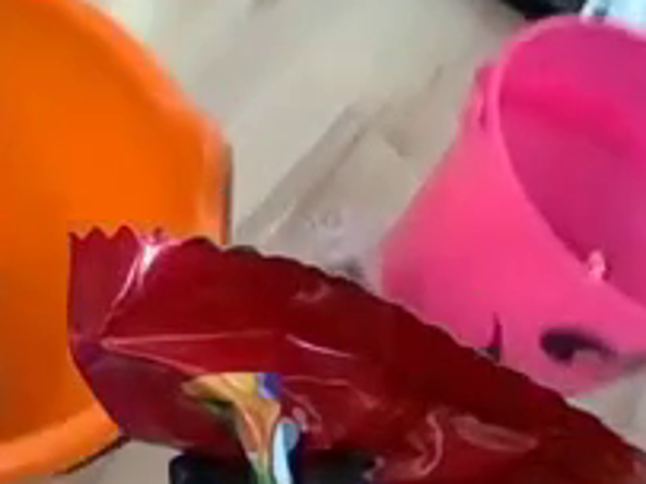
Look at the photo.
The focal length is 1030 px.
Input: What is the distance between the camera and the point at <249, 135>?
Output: approximately 49 cm
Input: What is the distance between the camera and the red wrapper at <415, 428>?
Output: approximately 11 cm
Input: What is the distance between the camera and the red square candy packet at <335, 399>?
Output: approximately 11 cm
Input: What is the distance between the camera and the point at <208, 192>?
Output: approximately 29 cm
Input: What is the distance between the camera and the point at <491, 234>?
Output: approximately 40 cm
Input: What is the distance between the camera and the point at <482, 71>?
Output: approximately 41 cm
